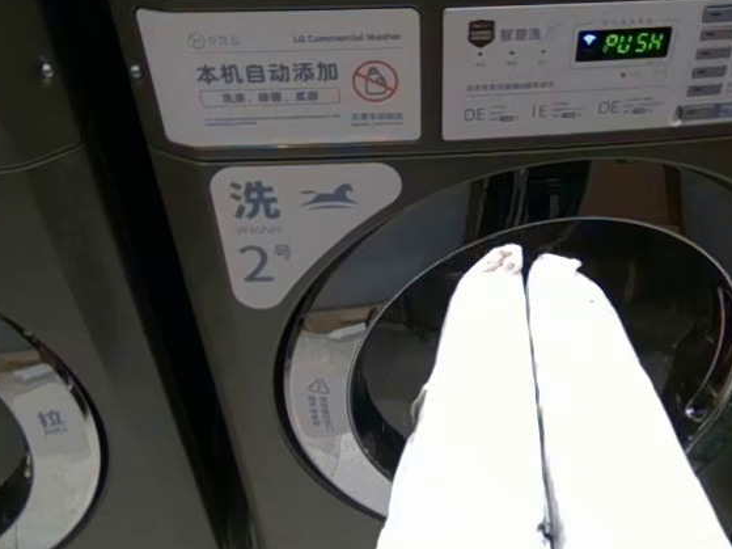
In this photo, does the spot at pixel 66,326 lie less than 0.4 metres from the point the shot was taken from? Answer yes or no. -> No
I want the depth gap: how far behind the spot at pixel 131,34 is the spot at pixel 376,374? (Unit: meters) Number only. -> 0.235
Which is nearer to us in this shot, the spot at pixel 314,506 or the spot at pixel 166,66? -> spot at pixel 166,66
